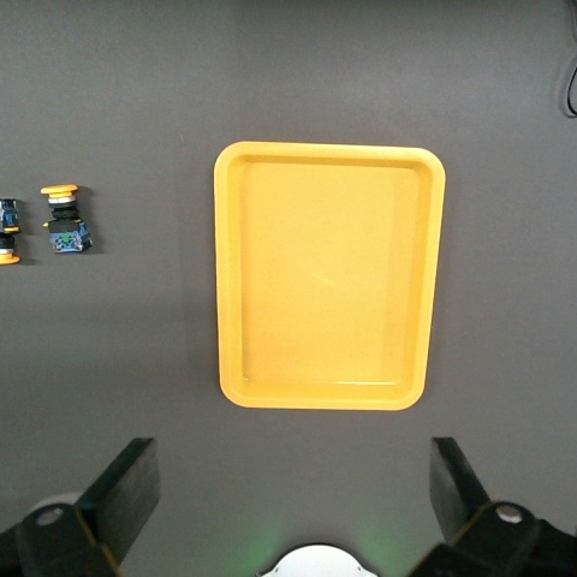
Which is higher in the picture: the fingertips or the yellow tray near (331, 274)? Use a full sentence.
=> The yellow tray near (331, 274) is higher in the picture.
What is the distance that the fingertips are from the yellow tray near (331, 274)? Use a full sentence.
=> The distance from the fingertips to the yellow tray near (331, 274) is 44 cm.
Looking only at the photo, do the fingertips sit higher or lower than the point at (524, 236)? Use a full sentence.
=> In the photo, the fingertips appear lower than the point at (524, 236).
